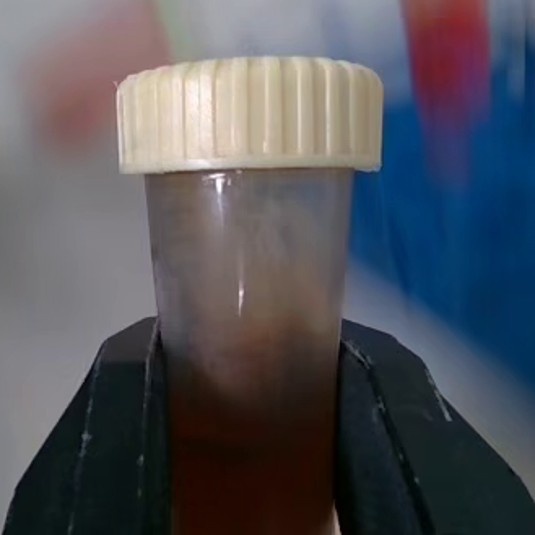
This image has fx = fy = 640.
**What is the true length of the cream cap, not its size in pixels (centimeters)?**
The estimated length of the cream cap is 3.2 cm.

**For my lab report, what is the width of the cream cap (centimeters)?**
In reality, the cream cap is 1.2 cm wide.

